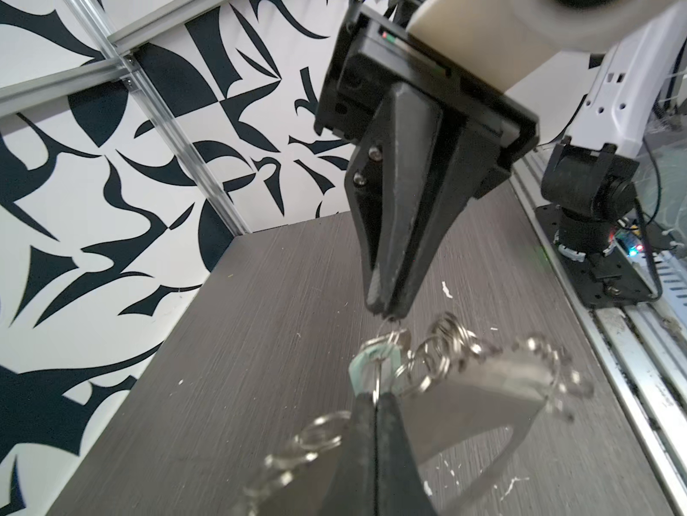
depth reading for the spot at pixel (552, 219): 42.8 cm
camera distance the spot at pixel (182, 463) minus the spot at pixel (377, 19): 30.0 cm
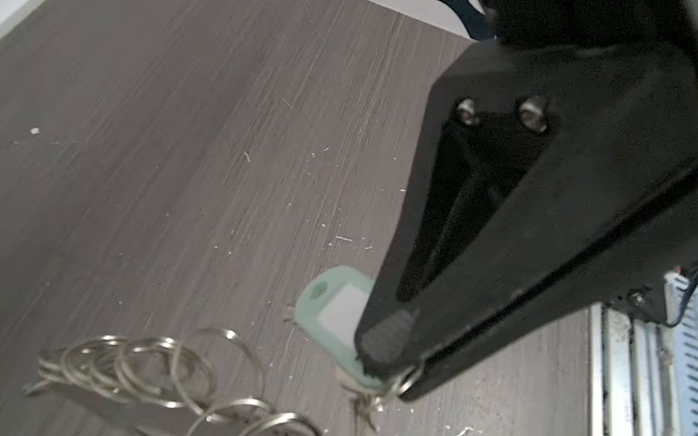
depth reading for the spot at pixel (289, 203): 46.7 cm
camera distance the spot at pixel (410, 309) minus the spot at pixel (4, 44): -41.2 cm
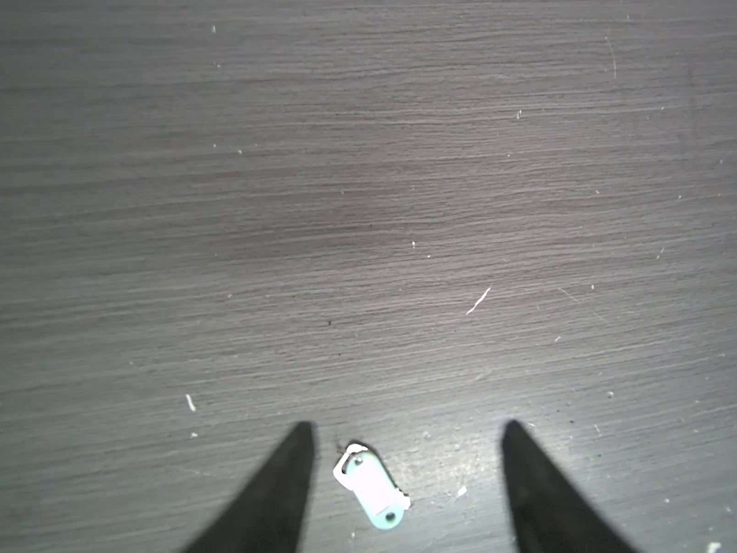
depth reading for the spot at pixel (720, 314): 20.0 cm
